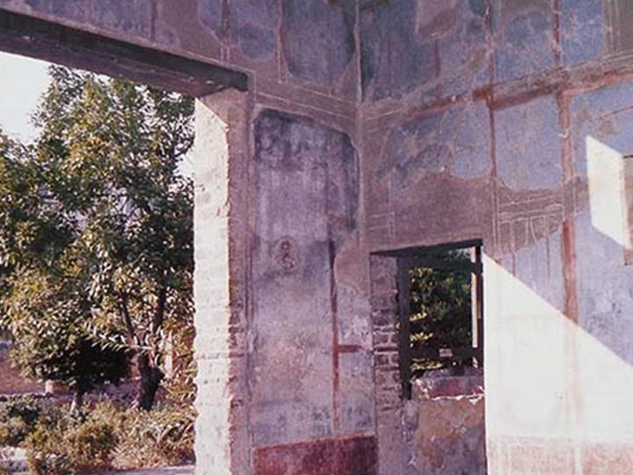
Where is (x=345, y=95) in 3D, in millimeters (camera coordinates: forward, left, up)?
(6788, -227, 1128)

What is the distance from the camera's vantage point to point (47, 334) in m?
12.4

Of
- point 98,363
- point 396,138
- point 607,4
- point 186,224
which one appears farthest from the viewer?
point 98,363

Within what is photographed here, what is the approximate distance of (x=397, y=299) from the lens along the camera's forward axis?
722 cm

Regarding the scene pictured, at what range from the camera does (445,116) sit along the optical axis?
6.31 m

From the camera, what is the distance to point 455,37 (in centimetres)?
629

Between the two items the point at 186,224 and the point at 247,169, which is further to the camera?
the point at 186,224

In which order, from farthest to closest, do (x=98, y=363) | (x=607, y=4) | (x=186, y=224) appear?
(x=98, y=363)
(x=186, y=224)
(x=607, y=4)

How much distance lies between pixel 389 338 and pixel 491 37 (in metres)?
2.45

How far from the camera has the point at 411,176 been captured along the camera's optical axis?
6.50m

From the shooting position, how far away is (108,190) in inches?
472

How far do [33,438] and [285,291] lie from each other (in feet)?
16.4

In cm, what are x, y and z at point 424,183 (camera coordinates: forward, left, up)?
(642, -81, 41)

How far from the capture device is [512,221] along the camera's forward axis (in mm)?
5839

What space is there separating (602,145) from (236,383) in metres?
2.83

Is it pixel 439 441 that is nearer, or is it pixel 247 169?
pixel 247 169

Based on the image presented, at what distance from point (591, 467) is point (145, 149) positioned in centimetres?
826

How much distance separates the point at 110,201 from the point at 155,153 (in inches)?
36.0

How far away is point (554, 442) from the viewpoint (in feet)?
17.9

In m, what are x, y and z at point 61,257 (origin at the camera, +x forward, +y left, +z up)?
(12.05, 3.52, -0.27)

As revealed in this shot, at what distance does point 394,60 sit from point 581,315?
2.53 m

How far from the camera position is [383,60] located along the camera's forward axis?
267 inches

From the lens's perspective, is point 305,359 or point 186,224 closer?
point 305,359
